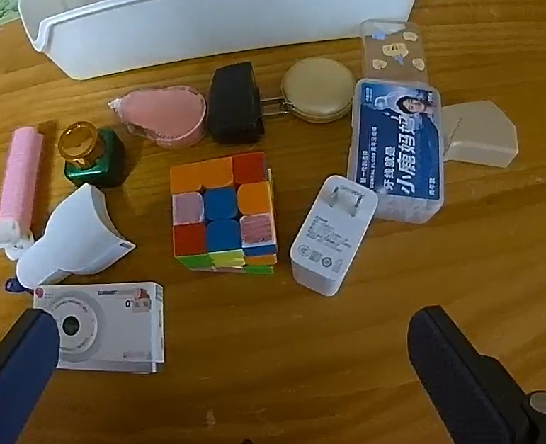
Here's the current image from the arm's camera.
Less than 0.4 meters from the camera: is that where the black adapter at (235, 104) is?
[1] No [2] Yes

2

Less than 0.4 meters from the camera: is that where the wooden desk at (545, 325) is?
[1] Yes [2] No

1

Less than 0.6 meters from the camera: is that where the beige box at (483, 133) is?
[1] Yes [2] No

1

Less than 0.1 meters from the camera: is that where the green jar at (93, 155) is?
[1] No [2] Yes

1

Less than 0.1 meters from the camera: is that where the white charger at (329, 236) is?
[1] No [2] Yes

1

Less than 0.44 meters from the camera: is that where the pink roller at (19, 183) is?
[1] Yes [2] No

1

